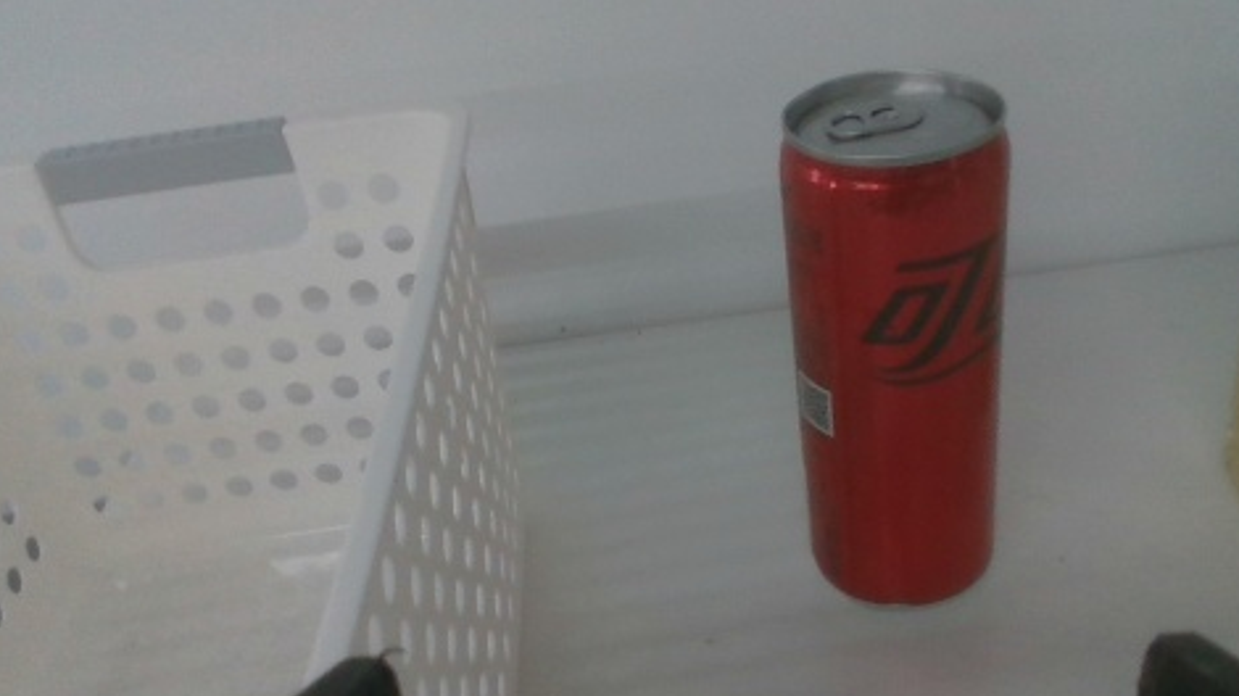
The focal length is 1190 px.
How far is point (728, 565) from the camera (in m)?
0.38
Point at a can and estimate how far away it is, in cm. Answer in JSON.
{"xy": [897, 151], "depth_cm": 26.7}
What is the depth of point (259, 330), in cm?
37.1
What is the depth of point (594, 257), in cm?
49.4
